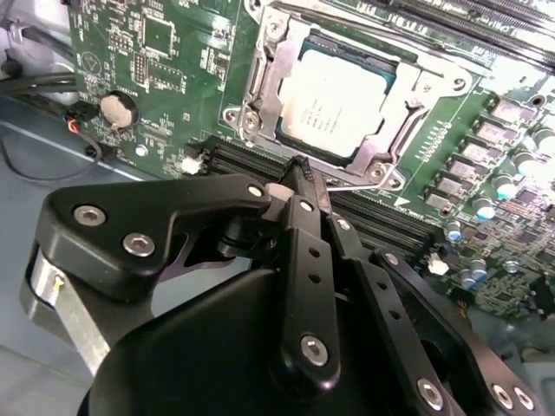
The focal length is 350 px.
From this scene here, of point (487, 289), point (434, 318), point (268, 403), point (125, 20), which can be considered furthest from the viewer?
point (487, 289)

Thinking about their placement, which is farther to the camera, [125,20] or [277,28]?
[125,20]

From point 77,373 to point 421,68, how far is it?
0.19 meters

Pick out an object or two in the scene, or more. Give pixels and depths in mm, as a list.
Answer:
- green motherboard (166, 52): 175 mm
- cpu (338, 103): 159 mm

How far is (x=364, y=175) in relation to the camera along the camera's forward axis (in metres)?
0.18

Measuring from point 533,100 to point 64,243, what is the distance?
0.580 ft

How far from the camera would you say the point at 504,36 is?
13.1 cm

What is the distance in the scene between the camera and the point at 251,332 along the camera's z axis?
0.234 feet

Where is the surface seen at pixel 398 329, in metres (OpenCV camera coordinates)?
(0.029, 0.030, 0.081)

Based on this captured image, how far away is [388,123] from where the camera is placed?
159mm

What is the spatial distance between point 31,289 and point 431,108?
15.8 centimetres

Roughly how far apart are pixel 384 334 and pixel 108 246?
63 millimetres

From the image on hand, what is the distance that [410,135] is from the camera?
6.36 inches

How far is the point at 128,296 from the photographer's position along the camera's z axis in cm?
7.2

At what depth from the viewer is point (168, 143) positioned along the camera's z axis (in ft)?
0.69

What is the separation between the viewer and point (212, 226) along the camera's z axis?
0.362 ft

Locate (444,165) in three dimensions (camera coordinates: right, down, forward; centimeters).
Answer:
(8.4, -2.0, 17.1)

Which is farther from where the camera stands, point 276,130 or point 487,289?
point 487,289
